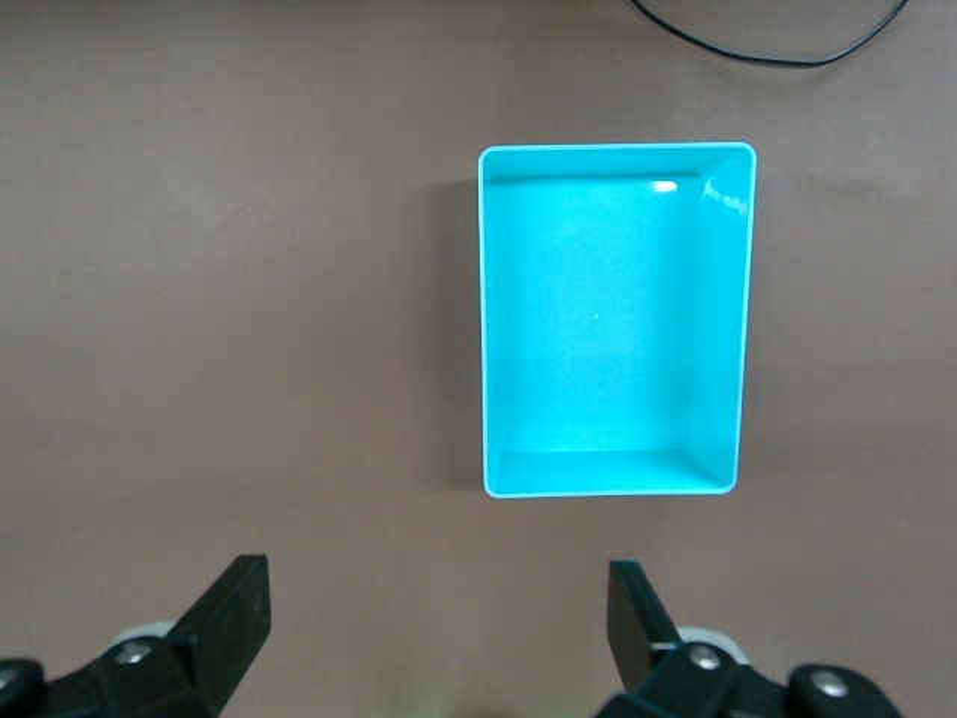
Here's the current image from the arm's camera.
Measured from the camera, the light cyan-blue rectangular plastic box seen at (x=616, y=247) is 60.9 centimetres away.
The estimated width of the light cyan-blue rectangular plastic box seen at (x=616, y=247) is 25.9 centimetres.
